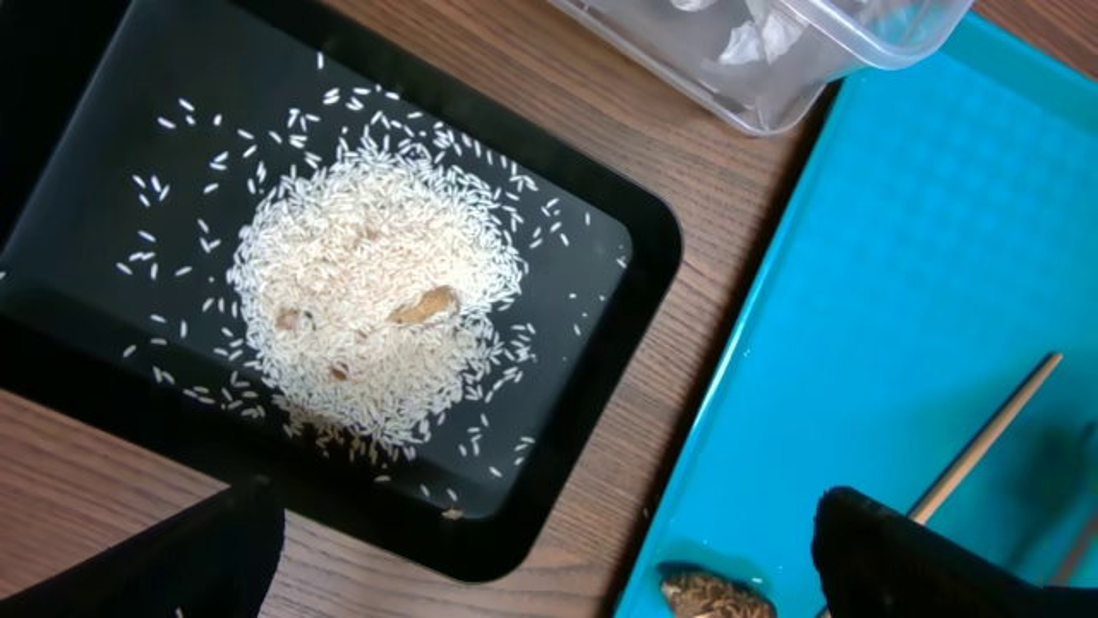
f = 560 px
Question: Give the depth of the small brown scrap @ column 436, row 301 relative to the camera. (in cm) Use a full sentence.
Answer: Looking through the camera, the small brown scrap @ column 436, row 301 is about 25.3 cm away.

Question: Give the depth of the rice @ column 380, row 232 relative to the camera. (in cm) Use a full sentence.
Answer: Looking through the camera, the rice @ column 380, row 232 is about 24.9 cm away.

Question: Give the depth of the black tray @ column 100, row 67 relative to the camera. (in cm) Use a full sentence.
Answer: Looking through the camera, the black tray @ column 100, row 67 is about 23.5 cm away.

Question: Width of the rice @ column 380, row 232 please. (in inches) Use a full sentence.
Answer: For the rice @ column 380, row 232, the width is 4.9 in.

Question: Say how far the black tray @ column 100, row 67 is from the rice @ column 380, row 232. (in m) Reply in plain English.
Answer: Straight-line distance, the black tray @ column 100, row 67 to the rice @ column 380, row 232: 0.135 m.

